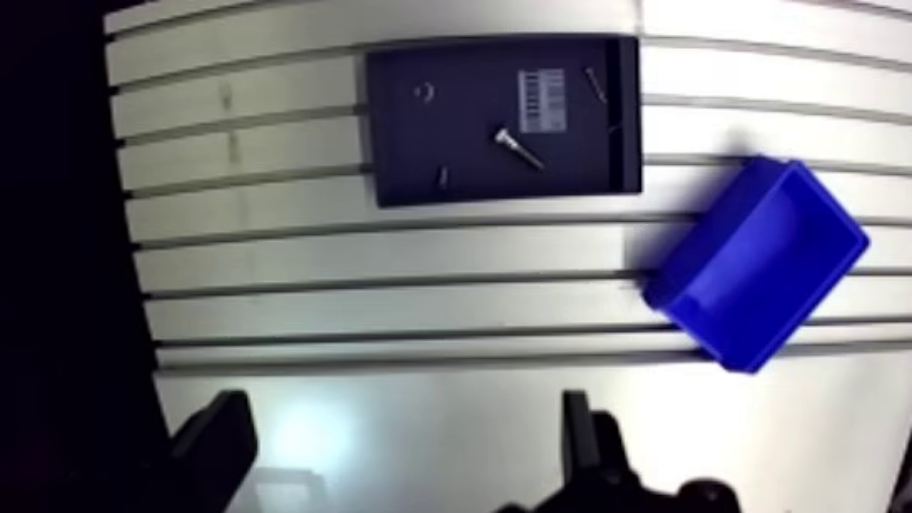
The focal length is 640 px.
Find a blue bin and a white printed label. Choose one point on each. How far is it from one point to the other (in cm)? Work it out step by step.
Blue bin: pixel (775, 243), depth ≈ 53.5 cm
White printed label: pixel (542, 97), depth ≈ 48.2 cm
Difference across the image ≈ 23.6 cm
Depth difference = 53.5 − 48.2 = 5.3 cm
Straight-line distance = √(difference across the image² + depth difference²) = √(23.6² + 5.3²) = 24.2 cm
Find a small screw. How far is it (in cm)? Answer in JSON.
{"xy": [503, 136], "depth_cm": 47.8}
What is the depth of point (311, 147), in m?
0.498
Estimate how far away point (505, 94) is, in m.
0.481
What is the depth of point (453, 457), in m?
0.600
